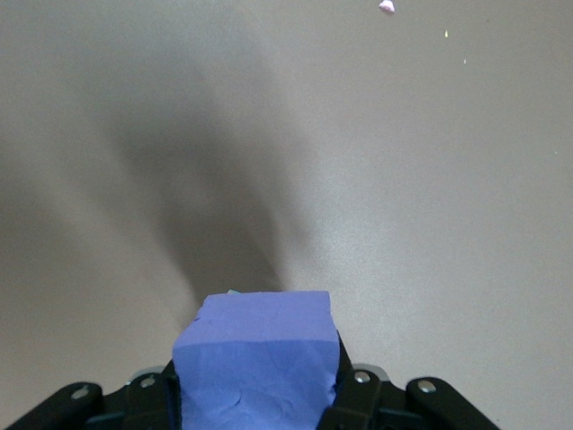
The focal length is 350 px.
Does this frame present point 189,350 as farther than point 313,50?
No

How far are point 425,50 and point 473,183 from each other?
4.01 inches

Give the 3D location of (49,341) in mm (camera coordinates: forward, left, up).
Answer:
(259, 178, -95)

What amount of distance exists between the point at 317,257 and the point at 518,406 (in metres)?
0.204

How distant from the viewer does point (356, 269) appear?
25.9 centimetres

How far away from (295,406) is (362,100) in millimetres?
201

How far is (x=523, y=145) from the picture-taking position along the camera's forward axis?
25.3 centimetres

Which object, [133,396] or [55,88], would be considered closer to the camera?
[133,396]

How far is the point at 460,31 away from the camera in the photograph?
0.243 m

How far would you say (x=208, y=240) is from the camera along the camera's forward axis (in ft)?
0.835

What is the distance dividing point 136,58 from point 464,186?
25.1cm

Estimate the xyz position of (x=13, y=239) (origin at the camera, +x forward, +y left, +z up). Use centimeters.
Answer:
(25.1, 19.8, -1.8)

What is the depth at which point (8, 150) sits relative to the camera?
0.244 meters

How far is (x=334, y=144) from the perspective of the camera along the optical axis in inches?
9.82

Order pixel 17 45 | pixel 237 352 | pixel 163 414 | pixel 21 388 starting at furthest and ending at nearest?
pixel 21 388
pixel 17 45
pixel 237 352
pixel 163 414

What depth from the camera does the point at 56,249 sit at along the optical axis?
9.93 inches

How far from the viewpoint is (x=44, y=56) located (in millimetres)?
238

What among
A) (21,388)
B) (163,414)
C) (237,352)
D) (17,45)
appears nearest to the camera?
(163,414)

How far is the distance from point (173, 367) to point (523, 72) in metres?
0.290

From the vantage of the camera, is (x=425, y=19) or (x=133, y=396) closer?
(x=133, y=396)

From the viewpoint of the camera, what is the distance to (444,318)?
10.44 inches

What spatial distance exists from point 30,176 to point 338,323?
24.8cm

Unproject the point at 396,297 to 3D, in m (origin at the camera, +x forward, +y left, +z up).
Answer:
(0.263, -0.083, -0.062)
